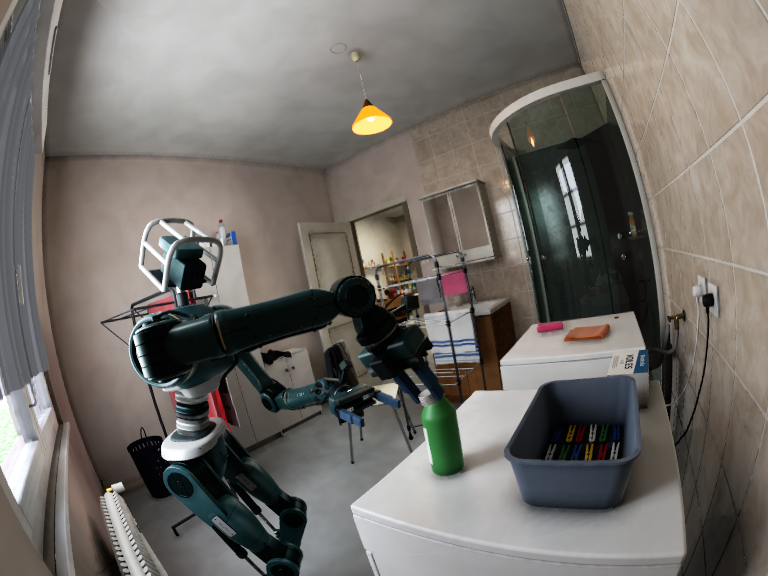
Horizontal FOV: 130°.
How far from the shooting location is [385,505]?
53.1cm

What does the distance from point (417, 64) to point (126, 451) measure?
12.710ft

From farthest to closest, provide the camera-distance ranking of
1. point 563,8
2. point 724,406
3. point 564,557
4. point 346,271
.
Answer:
1. point 346,271
2. point 563,8
3. point 724,406
4. point 564,557

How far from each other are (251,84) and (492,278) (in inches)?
106.15

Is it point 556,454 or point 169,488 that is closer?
point 556,454

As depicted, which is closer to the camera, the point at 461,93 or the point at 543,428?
the point at 543,428

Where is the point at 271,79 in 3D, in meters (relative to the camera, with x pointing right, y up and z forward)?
(-0.815, 1.511, 2.038)

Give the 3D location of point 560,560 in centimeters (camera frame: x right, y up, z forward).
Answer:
(23.9, -36.9, 30.8)

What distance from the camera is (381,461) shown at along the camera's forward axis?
2187 mm

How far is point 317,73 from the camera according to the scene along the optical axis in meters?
2.117

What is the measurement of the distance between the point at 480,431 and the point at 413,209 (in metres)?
3.084

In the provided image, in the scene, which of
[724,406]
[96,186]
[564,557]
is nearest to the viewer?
[564,557]

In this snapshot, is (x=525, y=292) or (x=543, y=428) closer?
(x=543, y=428)

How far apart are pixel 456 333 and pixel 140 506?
2.833 meters

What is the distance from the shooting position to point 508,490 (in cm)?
49.0

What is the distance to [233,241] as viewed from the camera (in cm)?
282.4

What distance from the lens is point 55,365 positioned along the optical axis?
4.750 feet

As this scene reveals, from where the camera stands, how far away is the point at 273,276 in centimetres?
346.3

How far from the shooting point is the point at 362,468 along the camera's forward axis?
2131 millimetres

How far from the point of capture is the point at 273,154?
337.3 cm

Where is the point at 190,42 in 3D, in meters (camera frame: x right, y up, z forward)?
(-1.127, 1.430, 1.376)

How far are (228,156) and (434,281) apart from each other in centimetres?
244.8

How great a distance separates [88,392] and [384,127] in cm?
296.7
